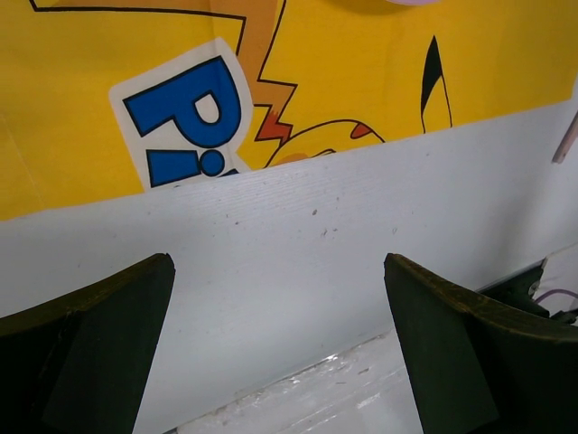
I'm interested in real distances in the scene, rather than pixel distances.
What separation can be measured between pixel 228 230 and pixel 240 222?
0.035 ft

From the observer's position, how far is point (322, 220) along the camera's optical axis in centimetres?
31.5

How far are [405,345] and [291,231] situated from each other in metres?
0.185

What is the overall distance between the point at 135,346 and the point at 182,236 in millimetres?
150

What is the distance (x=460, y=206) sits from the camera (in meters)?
0.405

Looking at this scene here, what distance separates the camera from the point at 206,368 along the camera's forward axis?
334 mm

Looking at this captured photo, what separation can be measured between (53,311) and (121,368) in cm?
3.0

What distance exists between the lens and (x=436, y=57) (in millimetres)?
287

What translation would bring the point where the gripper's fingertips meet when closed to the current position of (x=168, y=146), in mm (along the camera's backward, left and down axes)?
(-72, 72, -63)

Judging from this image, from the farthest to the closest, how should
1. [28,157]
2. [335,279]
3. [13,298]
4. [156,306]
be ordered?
[335,279]
[13,298]
[28,157]
[156,306]

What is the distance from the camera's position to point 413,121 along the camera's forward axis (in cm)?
30.7

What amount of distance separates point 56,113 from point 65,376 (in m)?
0.160

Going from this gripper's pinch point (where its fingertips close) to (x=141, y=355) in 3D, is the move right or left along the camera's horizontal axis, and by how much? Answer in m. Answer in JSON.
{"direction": "left", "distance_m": 0.044}

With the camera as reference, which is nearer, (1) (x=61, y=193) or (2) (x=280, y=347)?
(1) (x=61, y=193)

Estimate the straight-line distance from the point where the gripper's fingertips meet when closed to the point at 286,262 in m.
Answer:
0.170

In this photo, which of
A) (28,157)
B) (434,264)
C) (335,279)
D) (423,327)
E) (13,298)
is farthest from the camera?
(434,264)

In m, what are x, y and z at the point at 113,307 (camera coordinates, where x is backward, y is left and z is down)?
(-0.100, 0.051, 0.024)

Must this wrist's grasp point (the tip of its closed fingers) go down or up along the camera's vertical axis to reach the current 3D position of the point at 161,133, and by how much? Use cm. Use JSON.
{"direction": "up", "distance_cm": 7.1}

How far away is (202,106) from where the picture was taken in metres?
0.220

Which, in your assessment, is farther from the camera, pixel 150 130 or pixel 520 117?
pixel 520 117

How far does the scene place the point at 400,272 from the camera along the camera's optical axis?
130mm

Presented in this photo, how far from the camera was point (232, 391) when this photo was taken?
14.48 inches

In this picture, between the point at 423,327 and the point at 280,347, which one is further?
the point at 280,347

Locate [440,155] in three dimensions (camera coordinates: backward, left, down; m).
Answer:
(-0.348, -0.147, -0.066)

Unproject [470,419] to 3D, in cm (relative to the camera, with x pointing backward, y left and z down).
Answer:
(-8.2, -4.2, 4.6)

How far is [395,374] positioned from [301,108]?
1.421ft

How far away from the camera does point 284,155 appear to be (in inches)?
10.36
